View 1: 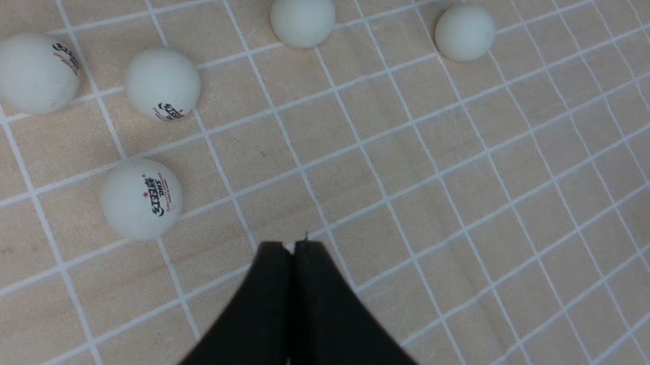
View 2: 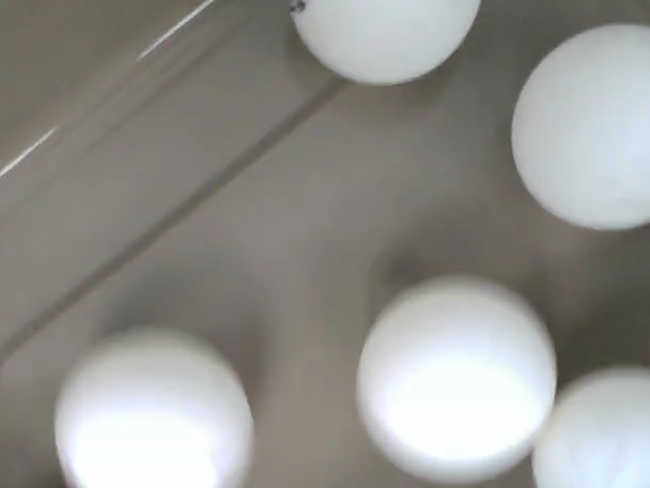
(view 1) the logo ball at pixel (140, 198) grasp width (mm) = 39
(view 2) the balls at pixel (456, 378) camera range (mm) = 188
